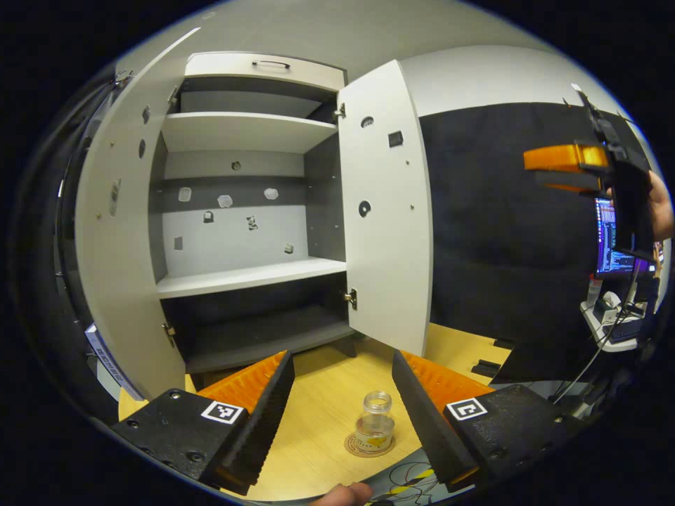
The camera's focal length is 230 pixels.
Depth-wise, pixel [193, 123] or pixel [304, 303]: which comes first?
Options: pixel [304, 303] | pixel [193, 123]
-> pixel [193, 123]
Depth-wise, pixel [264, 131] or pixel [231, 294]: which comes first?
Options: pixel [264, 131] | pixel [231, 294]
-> pixel [264, 131]
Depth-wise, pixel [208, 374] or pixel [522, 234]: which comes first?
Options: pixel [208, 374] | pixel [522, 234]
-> pixel [208, 374]
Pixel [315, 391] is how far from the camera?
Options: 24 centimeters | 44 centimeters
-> 44 centimeters
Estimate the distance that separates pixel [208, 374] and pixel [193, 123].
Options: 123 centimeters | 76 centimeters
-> 76 centimeters
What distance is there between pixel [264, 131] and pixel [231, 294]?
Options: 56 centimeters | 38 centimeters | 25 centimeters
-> 56 centimeters
